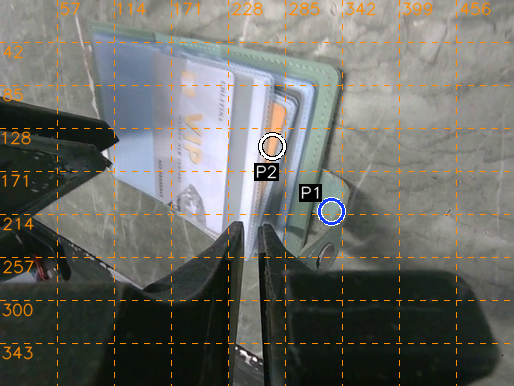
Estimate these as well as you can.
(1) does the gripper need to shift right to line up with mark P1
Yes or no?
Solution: Yes.
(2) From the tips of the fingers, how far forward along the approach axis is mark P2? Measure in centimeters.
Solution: ~2.0 centimeters.
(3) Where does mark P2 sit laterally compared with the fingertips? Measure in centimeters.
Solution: Right: 0.7 centimeters.
